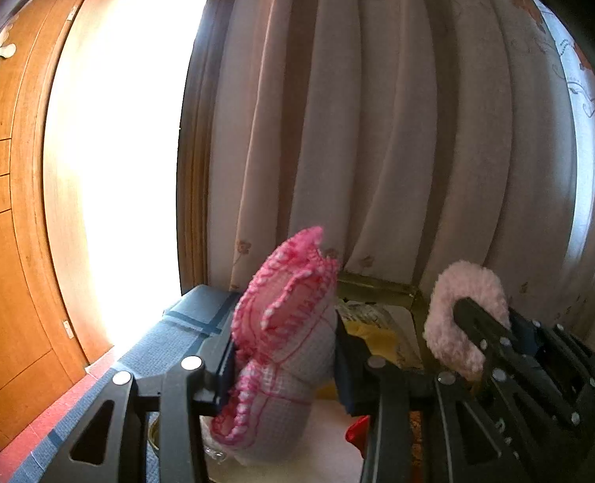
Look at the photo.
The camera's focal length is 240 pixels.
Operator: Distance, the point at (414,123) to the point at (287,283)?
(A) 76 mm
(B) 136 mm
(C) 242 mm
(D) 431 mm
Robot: C
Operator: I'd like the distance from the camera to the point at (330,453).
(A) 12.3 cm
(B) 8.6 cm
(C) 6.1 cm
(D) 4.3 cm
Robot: A
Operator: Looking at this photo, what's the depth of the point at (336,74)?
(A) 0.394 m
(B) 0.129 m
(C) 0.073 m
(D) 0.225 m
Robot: D
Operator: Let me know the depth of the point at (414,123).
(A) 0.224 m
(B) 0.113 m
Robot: A
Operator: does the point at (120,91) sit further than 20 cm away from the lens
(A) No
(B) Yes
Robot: B
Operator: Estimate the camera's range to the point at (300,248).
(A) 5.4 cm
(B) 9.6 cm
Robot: B
